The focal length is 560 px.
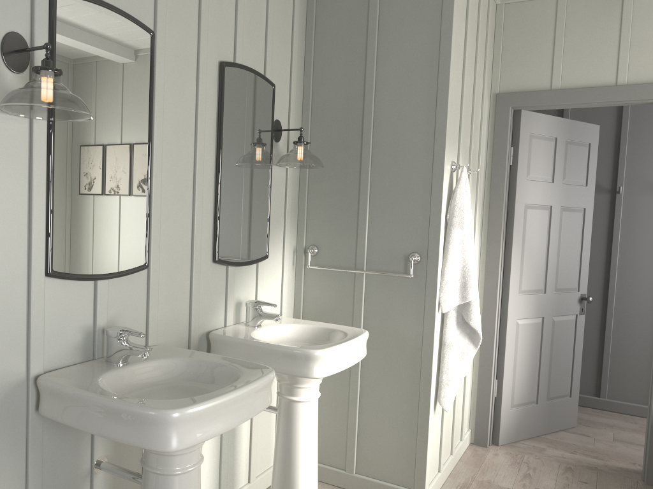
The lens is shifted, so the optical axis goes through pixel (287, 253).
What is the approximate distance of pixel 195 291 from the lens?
2266mm

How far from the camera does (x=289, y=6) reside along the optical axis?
2.77m

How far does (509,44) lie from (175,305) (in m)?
2.61

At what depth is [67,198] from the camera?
5.58 feet

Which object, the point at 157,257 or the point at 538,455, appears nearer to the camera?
the point at 157,257

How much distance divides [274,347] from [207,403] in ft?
2.29

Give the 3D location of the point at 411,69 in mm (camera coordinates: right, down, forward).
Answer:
(592, -875, 2672)

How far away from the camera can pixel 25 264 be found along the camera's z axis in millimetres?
1609

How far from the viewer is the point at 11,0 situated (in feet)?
4.98

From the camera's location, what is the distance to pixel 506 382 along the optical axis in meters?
3.55

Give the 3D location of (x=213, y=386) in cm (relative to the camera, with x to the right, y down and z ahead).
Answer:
(-24, 44, 184)

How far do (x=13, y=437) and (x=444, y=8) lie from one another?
95.8 inches

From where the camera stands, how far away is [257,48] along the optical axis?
255 centimetres

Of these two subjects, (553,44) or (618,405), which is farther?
(618,405)

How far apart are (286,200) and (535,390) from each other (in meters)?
2.18

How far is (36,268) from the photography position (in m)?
1.63

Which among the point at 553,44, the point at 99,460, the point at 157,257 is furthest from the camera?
the point at 553,44

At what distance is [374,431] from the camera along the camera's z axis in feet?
9.29

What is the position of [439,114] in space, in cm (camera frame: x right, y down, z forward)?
(71, -64, 261)

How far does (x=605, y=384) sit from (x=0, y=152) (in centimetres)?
448

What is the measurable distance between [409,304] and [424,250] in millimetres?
270

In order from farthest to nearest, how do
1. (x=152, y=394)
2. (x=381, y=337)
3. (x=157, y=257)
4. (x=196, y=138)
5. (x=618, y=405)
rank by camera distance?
(x=618, y=405) → (x=381, y=337) → (x=196, y=138) → (x=157, y=257) → (x=152, y=394)

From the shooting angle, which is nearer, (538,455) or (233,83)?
(233,83)
